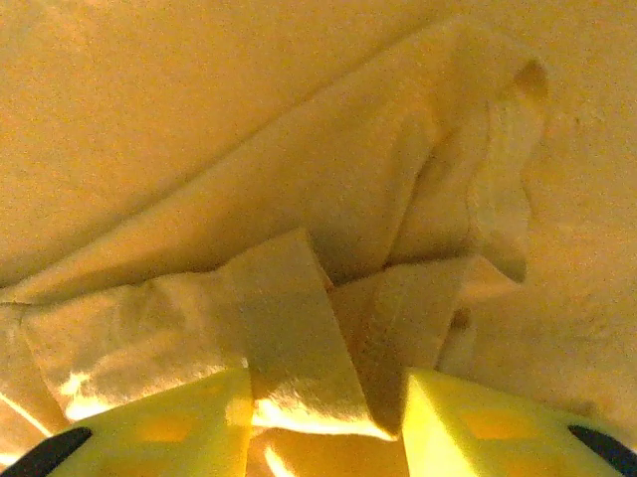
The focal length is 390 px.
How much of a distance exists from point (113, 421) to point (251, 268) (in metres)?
0.050

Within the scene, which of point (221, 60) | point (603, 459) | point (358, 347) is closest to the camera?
point (603, 459)

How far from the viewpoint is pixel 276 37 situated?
0.118 m

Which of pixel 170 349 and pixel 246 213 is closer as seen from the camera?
pixel 170 349

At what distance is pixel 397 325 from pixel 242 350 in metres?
0.040

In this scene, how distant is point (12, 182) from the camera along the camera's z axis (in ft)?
0.460

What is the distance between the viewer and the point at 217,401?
73 mm

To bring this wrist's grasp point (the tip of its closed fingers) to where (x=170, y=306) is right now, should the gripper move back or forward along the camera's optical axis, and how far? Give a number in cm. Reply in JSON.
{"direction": "forward", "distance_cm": 2.2}

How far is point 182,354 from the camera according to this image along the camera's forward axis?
0.109 metres

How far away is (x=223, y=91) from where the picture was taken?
12.4cm

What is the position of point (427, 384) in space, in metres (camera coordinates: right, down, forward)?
(0.022, 0.029, 0.079)

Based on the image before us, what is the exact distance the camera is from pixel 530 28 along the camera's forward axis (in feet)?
0.367

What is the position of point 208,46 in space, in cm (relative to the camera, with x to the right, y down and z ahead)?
(-3.5, -6.1, 12.1)

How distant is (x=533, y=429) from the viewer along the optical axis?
0.205 feet

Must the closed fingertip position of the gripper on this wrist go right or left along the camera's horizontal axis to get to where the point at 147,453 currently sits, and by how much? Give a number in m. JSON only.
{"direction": "left", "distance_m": 0.028}

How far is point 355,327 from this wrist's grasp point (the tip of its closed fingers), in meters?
0.017

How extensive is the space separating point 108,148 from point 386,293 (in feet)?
0.349

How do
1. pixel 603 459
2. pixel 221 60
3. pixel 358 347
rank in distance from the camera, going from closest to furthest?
pixel 603 459, pixel 358 347, pixel 221 60

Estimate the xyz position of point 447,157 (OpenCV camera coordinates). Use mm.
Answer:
(39, -26, 118)

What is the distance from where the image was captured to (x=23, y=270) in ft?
0.478

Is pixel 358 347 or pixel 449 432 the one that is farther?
pixel 358 347

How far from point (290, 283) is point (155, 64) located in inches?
3.37

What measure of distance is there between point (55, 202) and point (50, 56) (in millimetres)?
49

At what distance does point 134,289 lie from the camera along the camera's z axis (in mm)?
123

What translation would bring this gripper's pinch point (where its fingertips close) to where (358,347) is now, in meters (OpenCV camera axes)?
(0.009, -0.008, 0.008)

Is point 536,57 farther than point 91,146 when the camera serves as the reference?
No

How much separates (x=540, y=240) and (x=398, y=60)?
75mm
